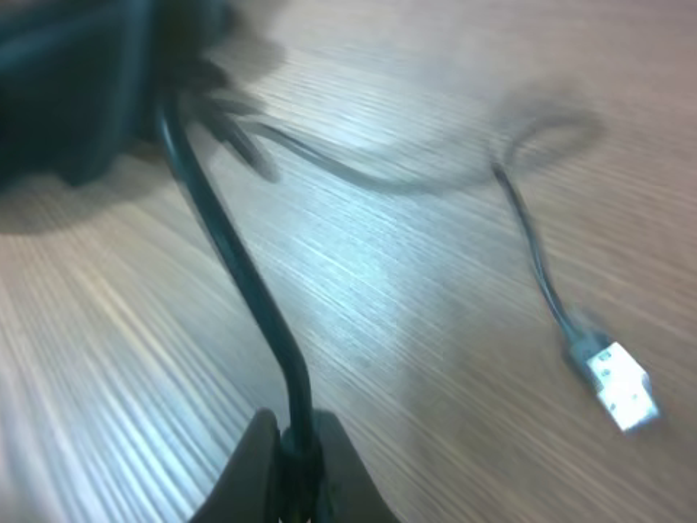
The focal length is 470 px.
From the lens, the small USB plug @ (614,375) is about 15 cm away.
